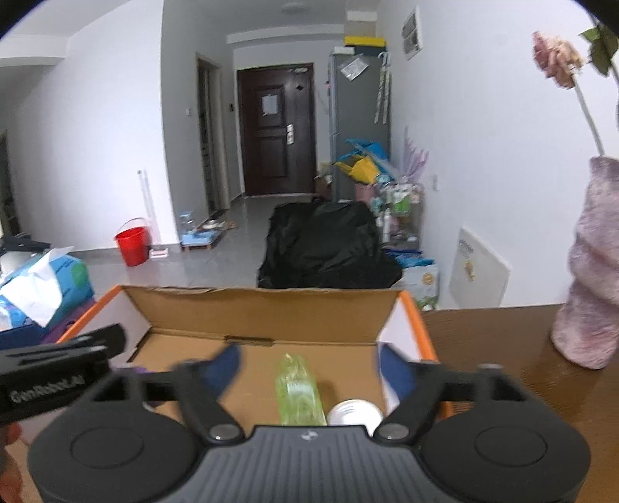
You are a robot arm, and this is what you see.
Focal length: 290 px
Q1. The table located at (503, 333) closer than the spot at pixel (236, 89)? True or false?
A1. true

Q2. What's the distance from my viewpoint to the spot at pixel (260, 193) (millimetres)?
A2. That's 4367 mm.

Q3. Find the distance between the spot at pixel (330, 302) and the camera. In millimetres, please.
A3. Roughly 280 mm.

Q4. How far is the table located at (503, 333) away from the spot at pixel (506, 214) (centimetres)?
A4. approx 70.3 cm

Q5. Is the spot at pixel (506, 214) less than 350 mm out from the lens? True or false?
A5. false

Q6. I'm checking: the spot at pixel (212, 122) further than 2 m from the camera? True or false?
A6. true

